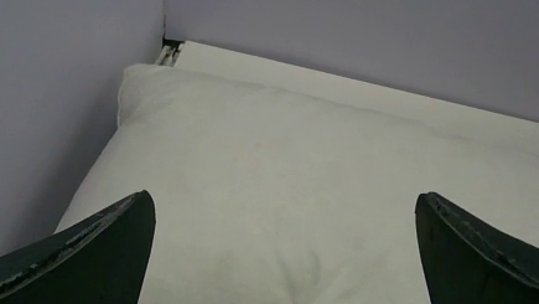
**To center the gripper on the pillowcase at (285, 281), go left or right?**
left

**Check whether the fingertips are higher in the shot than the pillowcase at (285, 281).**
yes

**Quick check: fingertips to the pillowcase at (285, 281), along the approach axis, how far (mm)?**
roughly 89 mm

